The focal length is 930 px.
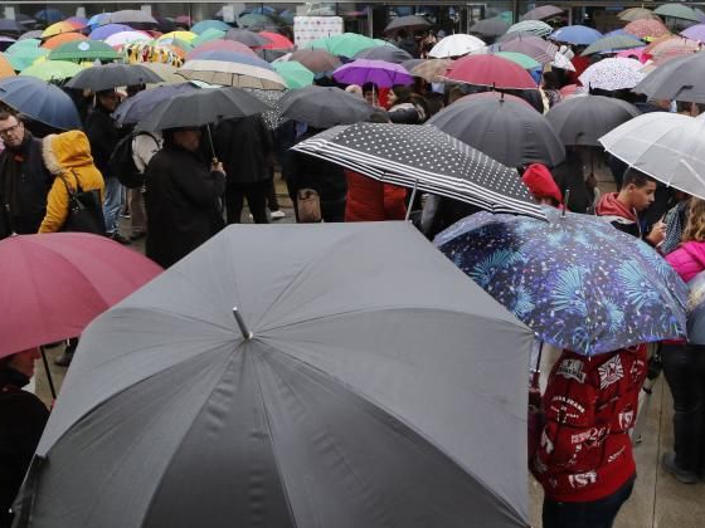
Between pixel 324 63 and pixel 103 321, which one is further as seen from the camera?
pixel 324 63

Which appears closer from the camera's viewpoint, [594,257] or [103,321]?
[103,321]

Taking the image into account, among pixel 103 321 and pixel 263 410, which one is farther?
pixel 103 321

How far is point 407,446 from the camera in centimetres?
210

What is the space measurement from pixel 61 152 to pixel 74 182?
290 mm

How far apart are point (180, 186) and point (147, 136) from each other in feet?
7.96

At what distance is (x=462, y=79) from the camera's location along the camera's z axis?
911cm

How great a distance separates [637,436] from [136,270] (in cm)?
341

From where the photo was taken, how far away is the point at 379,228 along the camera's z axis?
291 cm

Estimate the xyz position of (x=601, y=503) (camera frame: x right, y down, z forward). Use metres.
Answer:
(0.91, 0.88, 3.39)

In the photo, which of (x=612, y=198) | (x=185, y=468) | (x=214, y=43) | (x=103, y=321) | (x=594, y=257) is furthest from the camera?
(x=214, y=43)

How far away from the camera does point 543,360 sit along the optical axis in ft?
15.9

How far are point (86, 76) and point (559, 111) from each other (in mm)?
4814

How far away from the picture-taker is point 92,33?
18.9 metres

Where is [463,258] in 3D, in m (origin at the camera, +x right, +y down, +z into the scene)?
(0.42, -0.02, 3.46)

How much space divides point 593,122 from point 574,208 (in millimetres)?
705

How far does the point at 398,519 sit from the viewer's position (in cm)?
205

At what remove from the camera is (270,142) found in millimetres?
9225

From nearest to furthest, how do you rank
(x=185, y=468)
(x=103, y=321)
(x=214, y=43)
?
(x=185, y=468)
(x=103, y=321)
(x=214, y=43)

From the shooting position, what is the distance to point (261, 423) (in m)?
2.04

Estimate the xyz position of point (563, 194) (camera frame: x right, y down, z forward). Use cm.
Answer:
(167, -55, 729)

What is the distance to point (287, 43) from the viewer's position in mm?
17954

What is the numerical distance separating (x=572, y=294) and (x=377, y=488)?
1285mm
